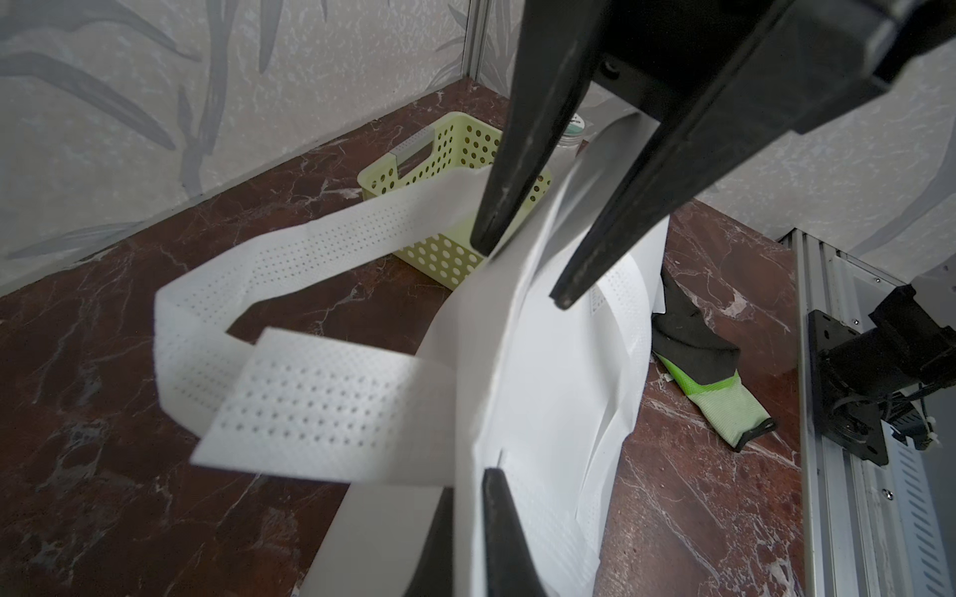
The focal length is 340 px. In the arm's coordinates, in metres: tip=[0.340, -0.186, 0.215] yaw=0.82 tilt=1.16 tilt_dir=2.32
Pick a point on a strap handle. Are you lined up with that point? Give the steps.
Strap handle: at (290, 393)
Where the gripper would land if it went straight down: (431, 548)
Error right in the image ~ -0.043 m
Error up in the image ~ 0.006 m
Image right, in the arm's axes = (cos(yaw), sin(yaw)) = (cos(0.82), sin(0.82)) = (0.682, 0.731)
Image up, in the arm's axes = (-sin(yaw), cos(yaw)) = (-0.731, 0.682)
Move = error right * image right + error up * image up = -0.043 * (0.682, 0.731) + 0.006 * (-0.731, 0.682) = (-0.034, -0.027) m
New position = tip + move = (0.340, -0.186) + (-0.034, -0.027) = (0.306, -0.213) m
Length of the move = sqrt((-0.034)**2 + (-0.027)**2) = 0.043 m
Lined up (within 0.02 m)? 0.043 >= 0.02, so no
